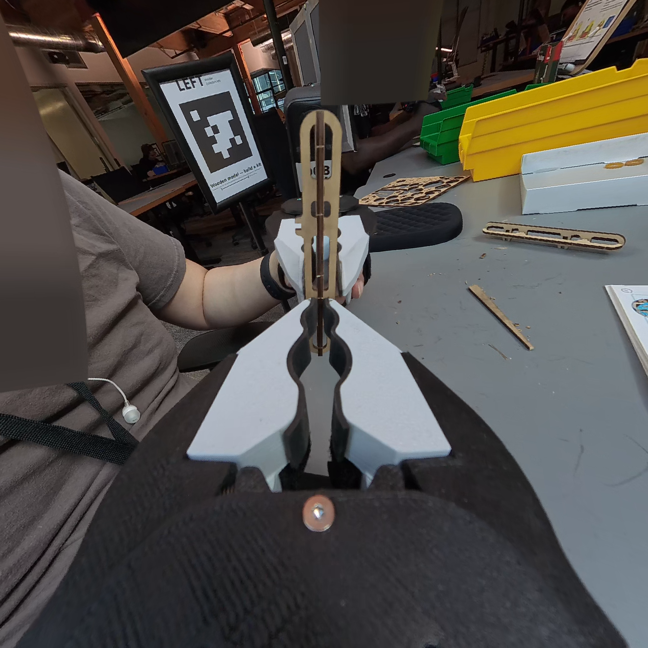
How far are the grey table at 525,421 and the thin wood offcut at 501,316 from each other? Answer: 10.0 centimeters
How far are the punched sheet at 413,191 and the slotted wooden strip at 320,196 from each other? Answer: 53.4 centimeters
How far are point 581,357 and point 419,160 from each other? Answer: 82.3 centimeters
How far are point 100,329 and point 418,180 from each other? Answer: 64.8 centimeters
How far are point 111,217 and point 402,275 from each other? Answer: 35.3 centimeters
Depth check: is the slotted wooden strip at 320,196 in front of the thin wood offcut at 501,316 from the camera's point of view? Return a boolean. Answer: true
